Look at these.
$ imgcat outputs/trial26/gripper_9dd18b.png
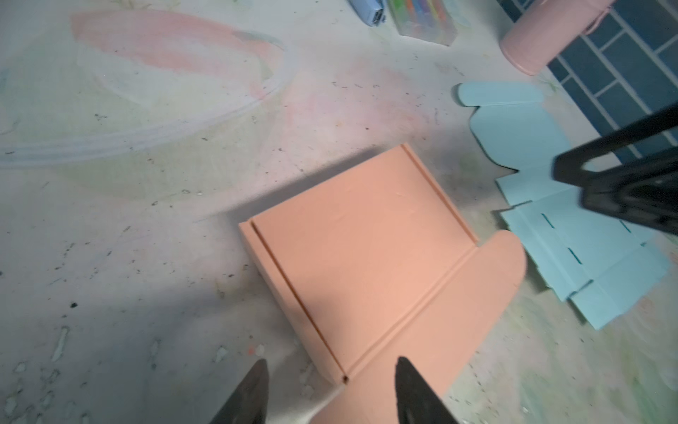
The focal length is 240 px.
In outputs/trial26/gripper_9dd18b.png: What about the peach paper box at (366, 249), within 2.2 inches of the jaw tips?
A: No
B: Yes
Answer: A
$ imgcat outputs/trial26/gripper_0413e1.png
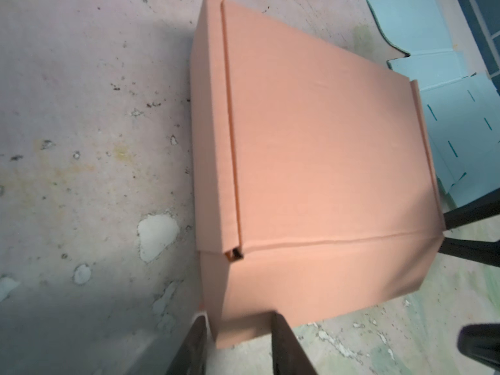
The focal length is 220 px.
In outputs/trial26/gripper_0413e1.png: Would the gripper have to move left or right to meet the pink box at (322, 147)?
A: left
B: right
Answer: B
